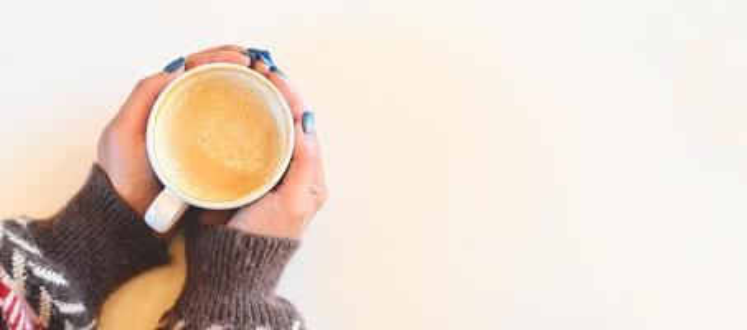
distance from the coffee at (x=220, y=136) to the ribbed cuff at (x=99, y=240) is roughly 0.106 m
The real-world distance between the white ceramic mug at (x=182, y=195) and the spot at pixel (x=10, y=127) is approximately 0.141 m.
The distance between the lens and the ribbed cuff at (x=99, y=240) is 0.926 m.
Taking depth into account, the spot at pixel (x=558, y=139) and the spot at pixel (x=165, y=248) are 0.269 m apart.
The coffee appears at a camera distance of 0.908 m.
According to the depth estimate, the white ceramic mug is 0.879 m from the camera.
